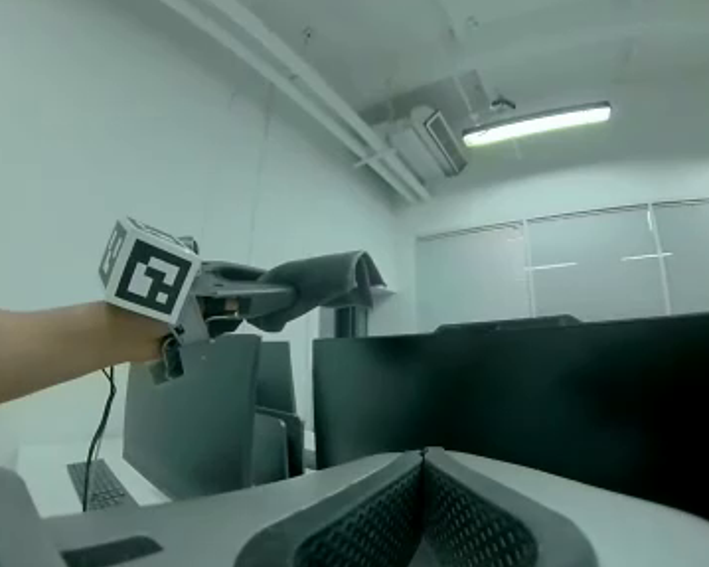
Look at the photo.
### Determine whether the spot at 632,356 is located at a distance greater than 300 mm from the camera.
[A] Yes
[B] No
[B] No

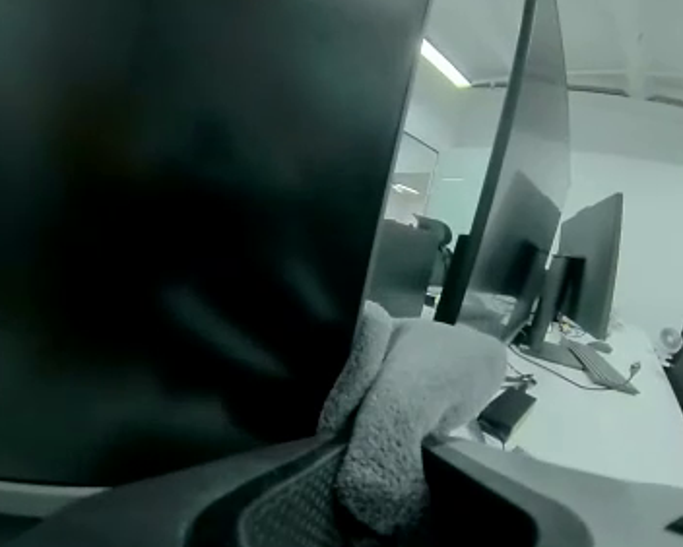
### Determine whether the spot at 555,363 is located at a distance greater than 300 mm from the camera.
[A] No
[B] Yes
[B] Yes

